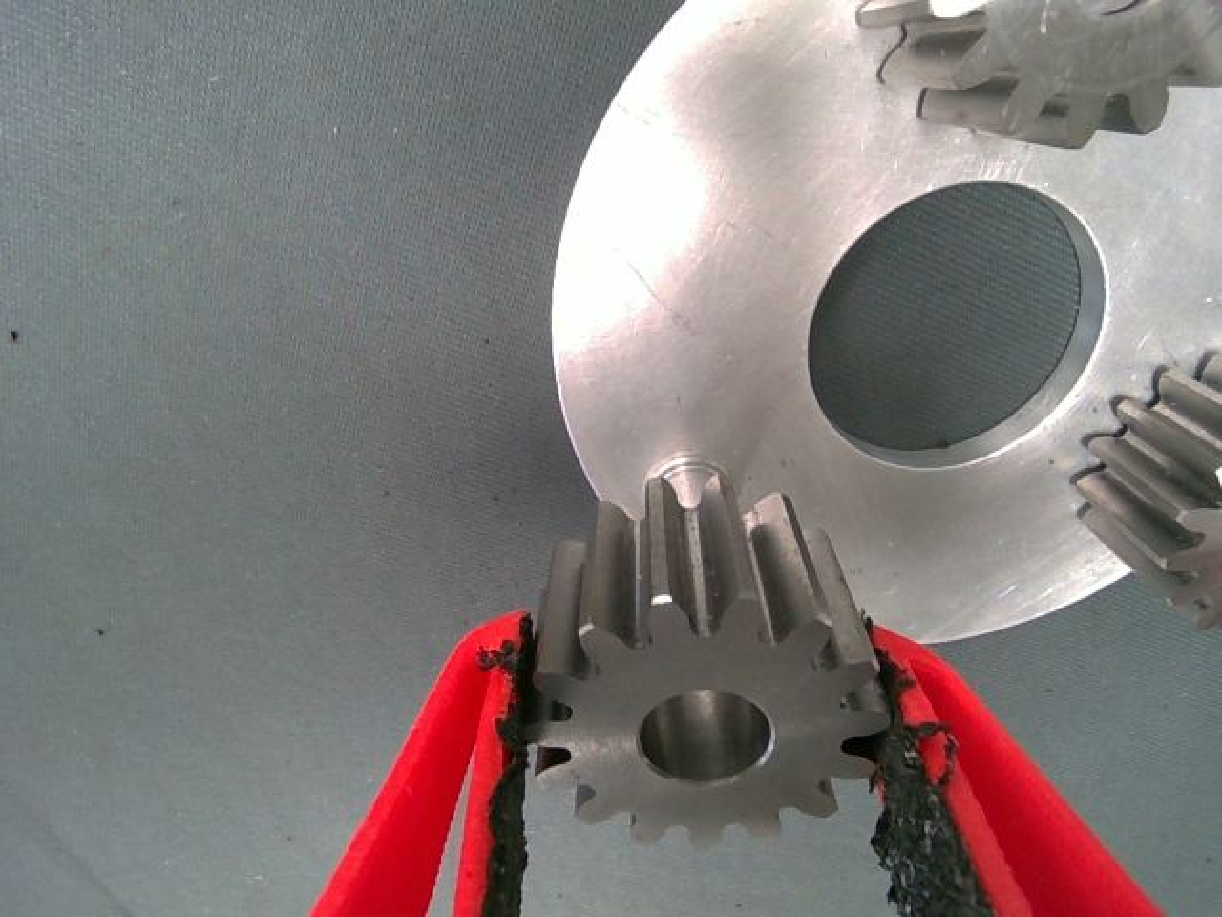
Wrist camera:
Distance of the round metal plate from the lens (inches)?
4.7
